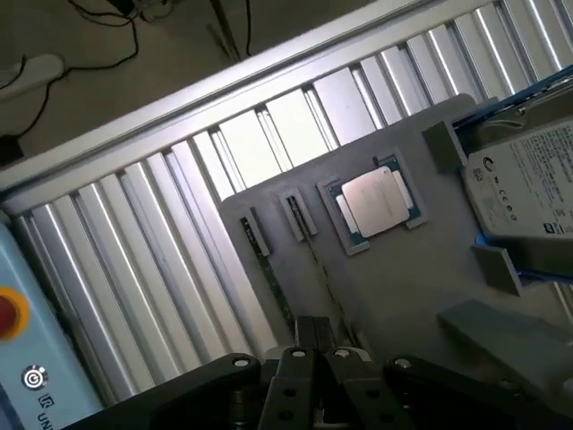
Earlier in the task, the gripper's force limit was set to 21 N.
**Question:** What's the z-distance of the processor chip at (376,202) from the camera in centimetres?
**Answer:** 24.9 centimeters.

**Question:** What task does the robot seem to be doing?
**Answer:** Handling computer components

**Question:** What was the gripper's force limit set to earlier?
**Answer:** The gripper's force limit was set to 21 N.

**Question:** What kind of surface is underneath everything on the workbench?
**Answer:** A ridged, silver metal surface

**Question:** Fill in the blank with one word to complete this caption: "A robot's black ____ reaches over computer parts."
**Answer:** Gripper

